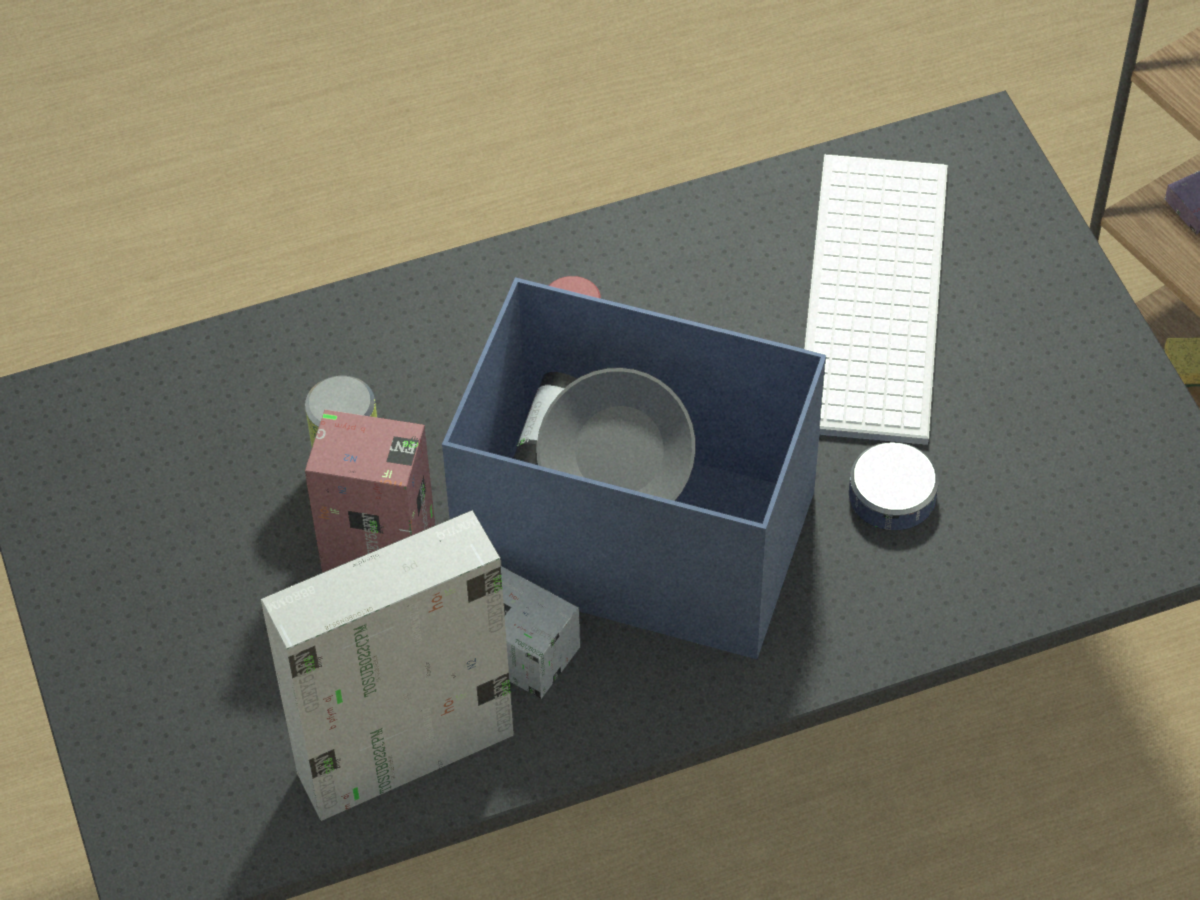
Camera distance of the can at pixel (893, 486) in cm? 266 centimeters
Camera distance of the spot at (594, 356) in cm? 263 centimeters
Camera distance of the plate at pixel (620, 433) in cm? 257 centimeters
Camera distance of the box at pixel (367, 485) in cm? 251 centimeters
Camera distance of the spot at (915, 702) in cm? 345 centimeters
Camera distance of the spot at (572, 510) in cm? 249 centimeters
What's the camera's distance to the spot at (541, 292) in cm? 258 centimeters
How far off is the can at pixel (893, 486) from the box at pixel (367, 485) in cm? 52 centimeters
